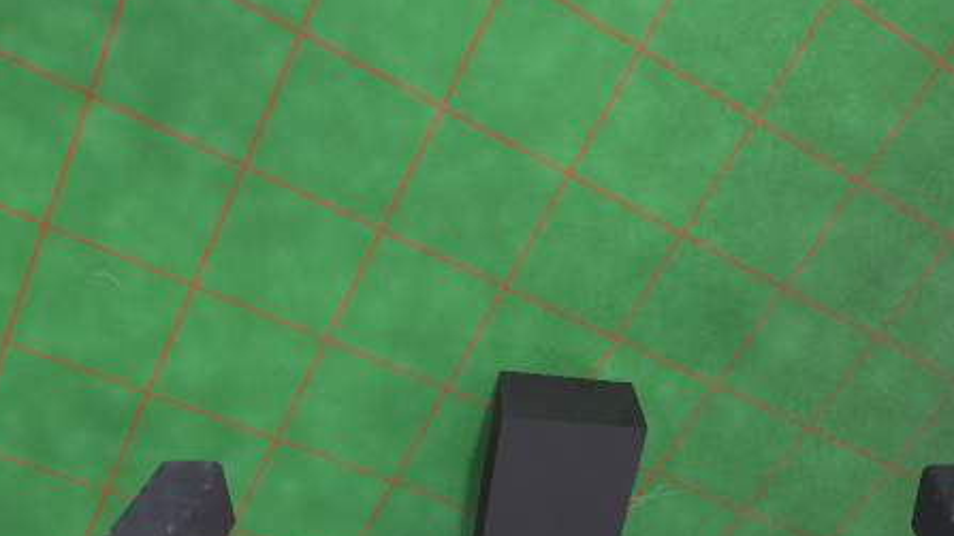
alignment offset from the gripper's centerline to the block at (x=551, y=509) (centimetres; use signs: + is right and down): [-0.3, 0.5]
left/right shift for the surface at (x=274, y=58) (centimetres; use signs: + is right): -3.9
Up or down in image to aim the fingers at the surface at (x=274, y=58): up
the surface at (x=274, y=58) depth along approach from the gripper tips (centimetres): 1.2
